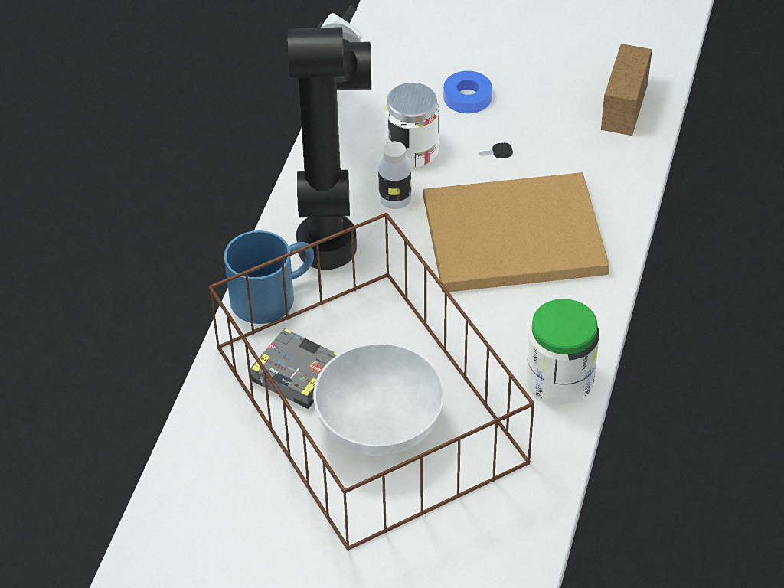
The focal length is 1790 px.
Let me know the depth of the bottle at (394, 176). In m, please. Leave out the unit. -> 2.39
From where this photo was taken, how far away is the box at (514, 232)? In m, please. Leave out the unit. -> 2.38
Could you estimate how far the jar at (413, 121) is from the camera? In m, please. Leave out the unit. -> 2.42
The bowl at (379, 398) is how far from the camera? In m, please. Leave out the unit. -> 2.22
